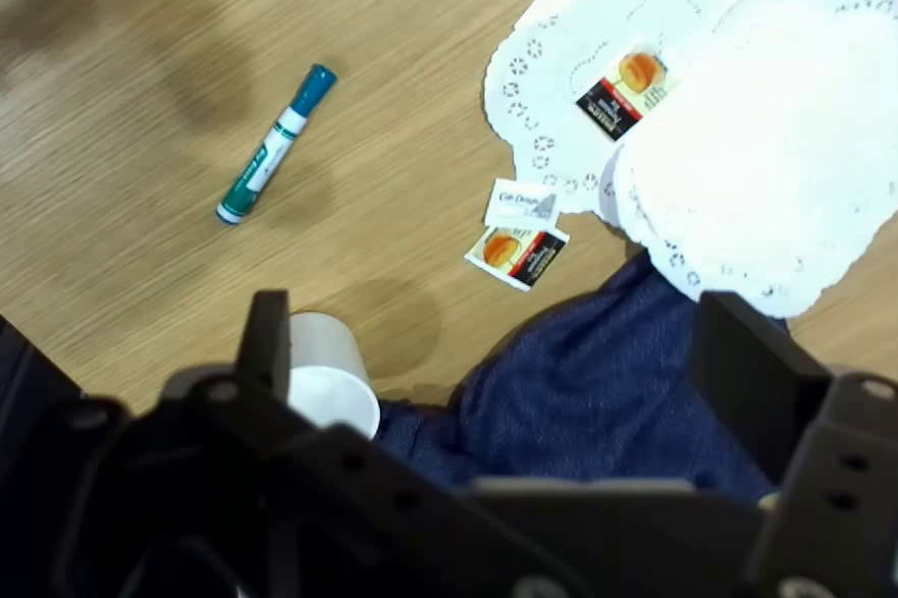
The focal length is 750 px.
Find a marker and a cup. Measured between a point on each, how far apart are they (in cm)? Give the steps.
Marker: at (254, 176), depth ≈ 51.5 cm
Cup: at (330, 395), depth ≈ 53.2 cm
Gap across the image ≈ 16.3 cm
Depth gap = 53.2 - 51.5 = 1.7 cm
Total distance = √(gap across the image² + depth gap²) = √(16.3² + 1.7²) = 16.4 cm
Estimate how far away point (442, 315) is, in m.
0.607
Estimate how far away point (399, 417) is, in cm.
60.6
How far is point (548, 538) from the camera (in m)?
0.087
